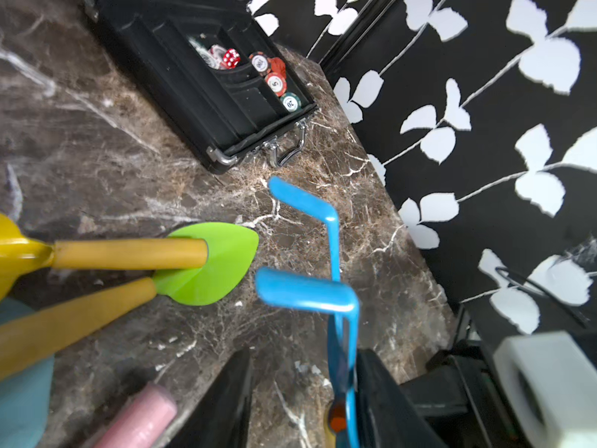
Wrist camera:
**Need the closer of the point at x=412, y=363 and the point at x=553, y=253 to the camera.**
The point at x=412, y=363

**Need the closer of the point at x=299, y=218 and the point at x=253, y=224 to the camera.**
The point at x=253, y=224

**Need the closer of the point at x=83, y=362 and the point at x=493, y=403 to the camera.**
The point at x=493, y=403

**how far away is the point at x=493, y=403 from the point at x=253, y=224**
Roughly 9.9 in

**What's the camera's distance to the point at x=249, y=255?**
Roughly 10.6 in

